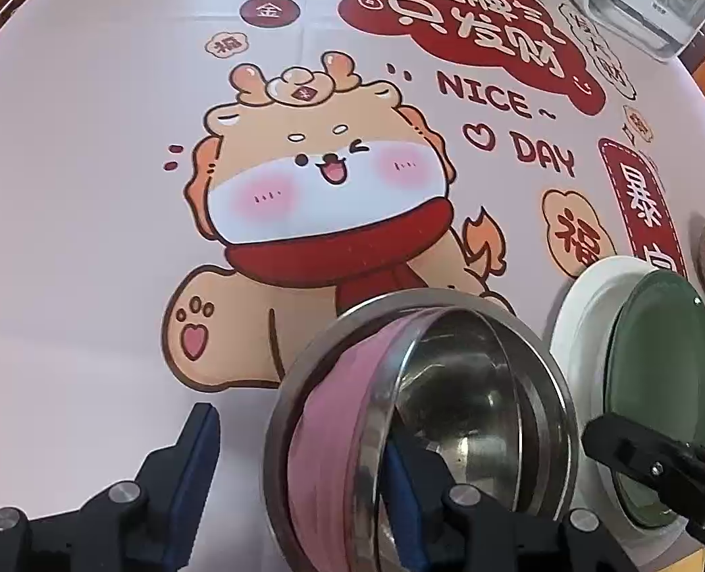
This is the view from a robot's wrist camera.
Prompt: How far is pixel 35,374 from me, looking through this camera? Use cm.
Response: About 17.5 cm from the camera.

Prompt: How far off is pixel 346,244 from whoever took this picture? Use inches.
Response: Looks like 9.6 in.

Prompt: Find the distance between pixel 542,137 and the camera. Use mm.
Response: 326 mm from the camera.

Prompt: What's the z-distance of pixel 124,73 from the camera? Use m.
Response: Roughly 0.262 m.

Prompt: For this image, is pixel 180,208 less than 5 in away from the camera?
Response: No.

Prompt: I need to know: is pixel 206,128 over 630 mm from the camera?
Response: No.

